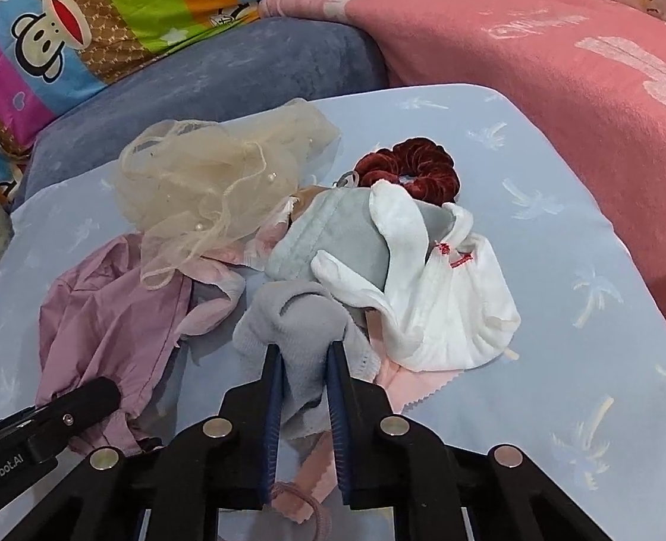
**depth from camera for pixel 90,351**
6.7 inches.

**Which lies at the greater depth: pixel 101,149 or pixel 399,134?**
Pixel 101,149.

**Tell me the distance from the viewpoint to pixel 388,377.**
6.8 inches.

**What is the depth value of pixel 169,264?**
8.2 inches.

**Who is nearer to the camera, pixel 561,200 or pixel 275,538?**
Pixel 275,538.

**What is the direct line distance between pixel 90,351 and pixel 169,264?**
2.8 inches.

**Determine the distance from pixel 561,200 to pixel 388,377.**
7.6 inches.

